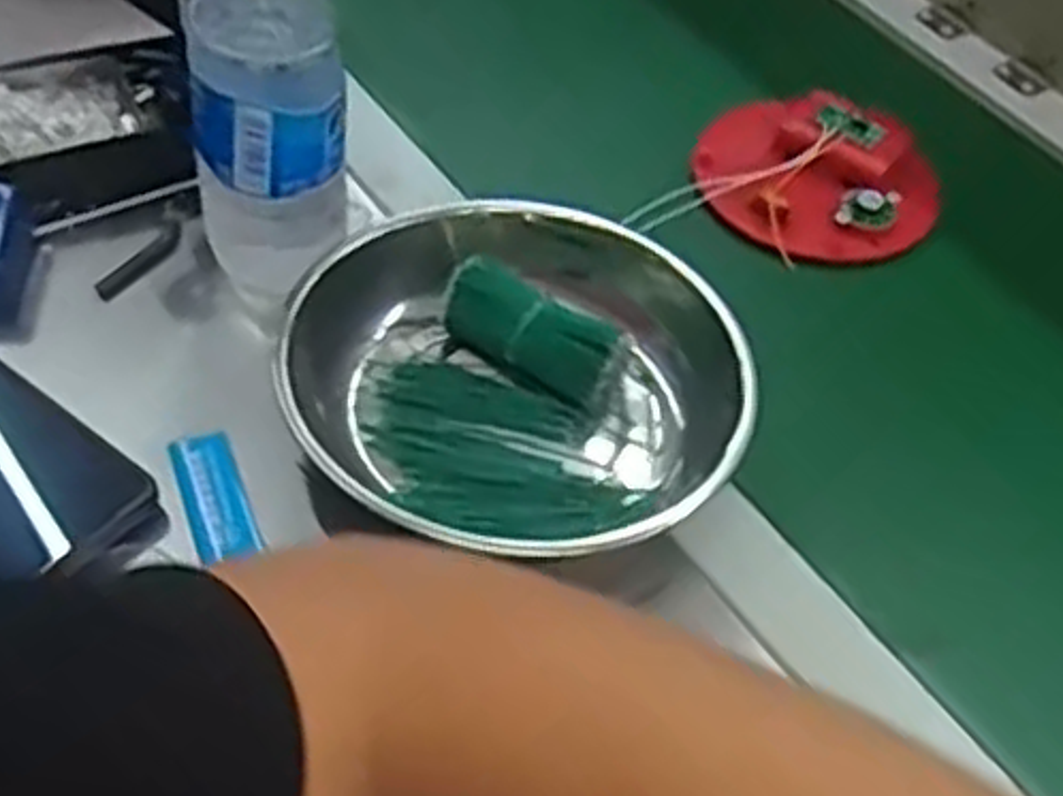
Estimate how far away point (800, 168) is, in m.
0.61
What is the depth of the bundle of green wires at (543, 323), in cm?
52.3
